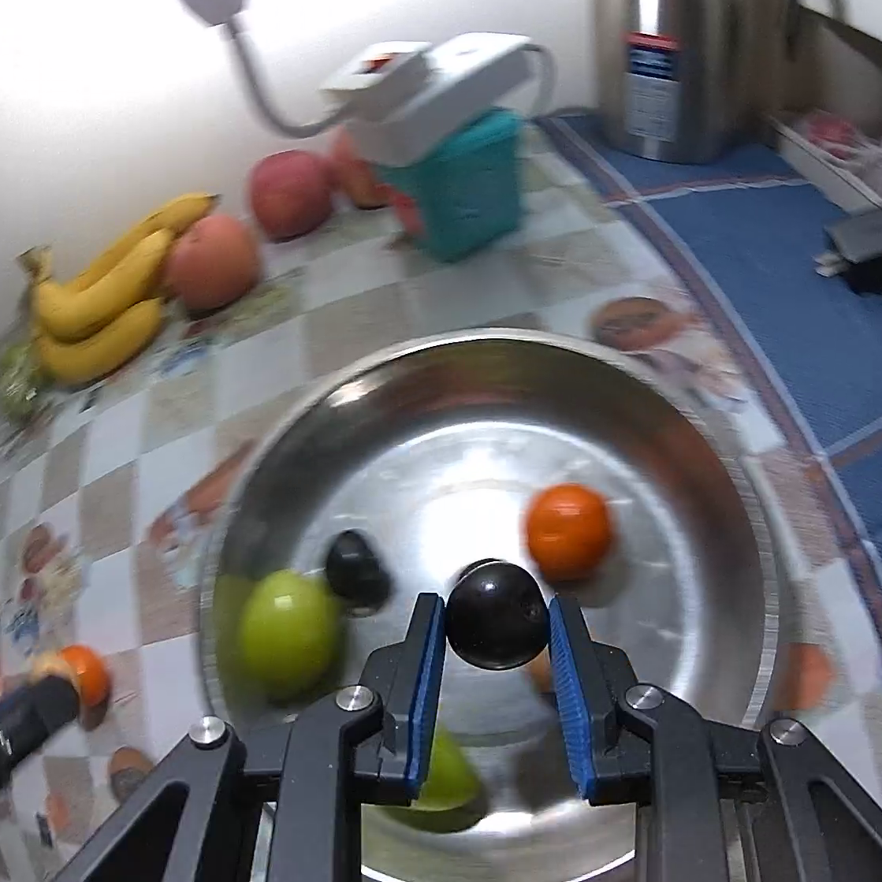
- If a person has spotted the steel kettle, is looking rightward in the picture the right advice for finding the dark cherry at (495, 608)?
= no
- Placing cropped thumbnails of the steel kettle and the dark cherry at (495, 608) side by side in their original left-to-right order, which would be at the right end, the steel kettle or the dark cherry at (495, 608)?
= the steel kettle
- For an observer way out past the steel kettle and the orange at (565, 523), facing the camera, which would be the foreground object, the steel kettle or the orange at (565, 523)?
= the steel kettle
